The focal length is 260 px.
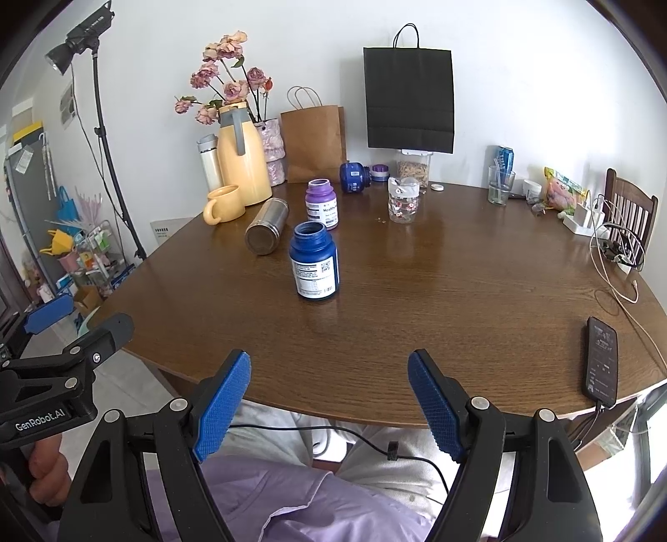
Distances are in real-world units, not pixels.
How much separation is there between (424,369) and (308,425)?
0.398 meters

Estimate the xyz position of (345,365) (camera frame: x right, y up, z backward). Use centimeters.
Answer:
(1.7, -9.0, -27.0)

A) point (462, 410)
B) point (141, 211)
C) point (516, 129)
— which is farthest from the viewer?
point (141, 211)

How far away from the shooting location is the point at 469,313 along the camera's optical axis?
1.009 feet

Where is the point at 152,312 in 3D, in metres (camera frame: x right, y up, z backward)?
(-0.312, -0.052, -0.371)

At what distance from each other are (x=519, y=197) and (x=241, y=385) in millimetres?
922

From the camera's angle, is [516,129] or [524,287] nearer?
[524,287]

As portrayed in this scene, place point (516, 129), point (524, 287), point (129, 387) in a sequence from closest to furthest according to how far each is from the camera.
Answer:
point (524, 287) < point (516, 129) < point (129, 387)

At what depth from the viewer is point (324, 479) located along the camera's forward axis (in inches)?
8.43

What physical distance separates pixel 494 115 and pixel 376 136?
0.416 m

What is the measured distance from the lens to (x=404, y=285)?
36.7 centimetres

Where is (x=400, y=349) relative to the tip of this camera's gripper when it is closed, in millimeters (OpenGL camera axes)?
(79, -40, -149)

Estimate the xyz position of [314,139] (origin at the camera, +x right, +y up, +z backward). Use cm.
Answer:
(-4.9, 45.9, -72.7)

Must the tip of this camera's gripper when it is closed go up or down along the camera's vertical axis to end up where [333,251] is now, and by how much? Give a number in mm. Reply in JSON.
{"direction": "up", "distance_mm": 76}

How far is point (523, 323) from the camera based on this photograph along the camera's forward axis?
276mm

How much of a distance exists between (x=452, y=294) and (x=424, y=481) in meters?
0.257

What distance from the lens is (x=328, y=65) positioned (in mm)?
603

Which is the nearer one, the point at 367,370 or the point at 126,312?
the point at 367,370

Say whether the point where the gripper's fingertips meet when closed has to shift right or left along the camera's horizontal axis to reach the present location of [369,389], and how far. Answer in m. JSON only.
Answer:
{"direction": "right", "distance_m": 0.038}

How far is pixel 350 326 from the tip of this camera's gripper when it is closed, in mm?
188

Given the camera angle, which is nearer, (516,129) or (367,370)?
(367,370)

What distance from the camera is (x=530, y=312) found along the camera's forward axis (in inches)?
11.39

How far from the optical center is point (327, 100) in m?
0.684

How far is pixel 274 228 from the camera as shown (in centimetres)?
44.2

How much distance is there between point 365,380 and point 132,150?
59.43 inches

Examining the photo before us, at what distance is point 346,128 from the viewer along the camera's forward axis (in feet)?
2.410

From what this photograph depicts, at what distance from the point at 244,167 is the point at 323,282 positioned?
1.576 feet
